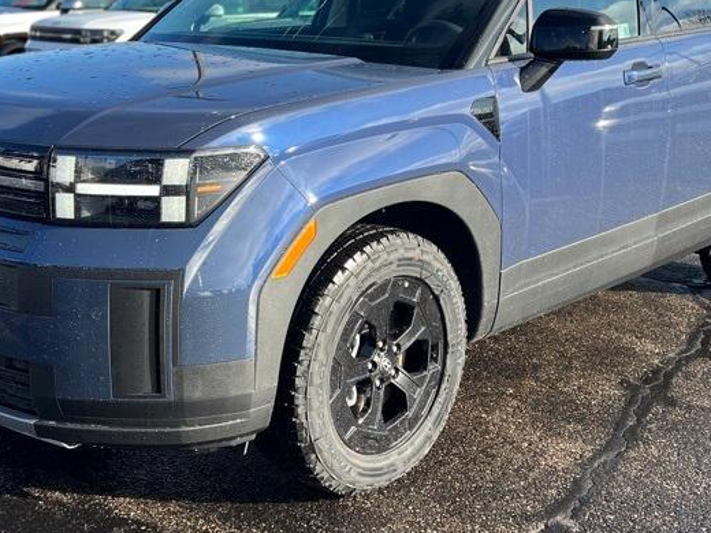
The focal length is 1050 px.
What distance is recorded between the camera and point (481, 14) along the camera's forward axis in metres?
3.68

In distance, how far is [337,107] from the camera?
306 centimetres

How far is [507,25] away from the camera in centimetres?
369

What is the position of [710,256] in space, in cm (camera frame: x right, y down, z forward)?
(188, -6, 561)

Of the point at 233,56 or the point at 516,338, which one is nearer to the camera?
the point at 233,56

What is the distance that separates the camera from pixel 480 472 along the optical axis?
3636 mm

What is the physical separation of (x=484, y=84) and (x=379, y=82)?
0.44 meters

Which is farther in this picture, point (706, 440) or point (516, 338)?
point (516, 338)

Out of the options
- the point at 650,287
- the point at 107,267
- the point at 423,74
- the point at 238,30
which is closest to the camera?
the point at 107,267

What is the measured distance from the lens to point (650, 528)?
129 inches

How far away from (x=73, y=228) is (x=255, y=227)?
1.57 feet

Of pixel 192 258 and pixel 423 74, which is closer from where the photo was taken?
pixel 192 258

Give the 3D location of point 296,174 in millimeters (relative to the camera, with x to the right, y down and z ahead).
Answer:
(-165, -257, 2897)

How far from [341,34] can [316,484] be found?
1669 millimetres

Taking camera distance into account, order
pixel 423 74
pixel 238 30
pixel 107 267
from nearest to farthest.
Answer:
pixel 107 267, pixel 423 74, pixel 238 30

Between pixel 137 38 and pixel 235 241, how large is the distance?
7.01 ft

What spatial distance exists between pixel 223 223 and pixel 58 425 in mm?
729

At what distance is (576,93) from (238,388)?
1806 millimetres

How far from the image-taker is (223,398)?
2.88 m

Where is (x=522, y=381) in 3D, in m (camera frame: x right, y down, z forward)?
(0.70, 0.48, 4.43)

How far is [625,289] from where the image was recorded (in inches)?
228

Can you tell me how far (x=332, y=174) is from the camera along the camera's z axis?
2.98 meters

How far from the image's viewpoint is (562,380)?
445 cm
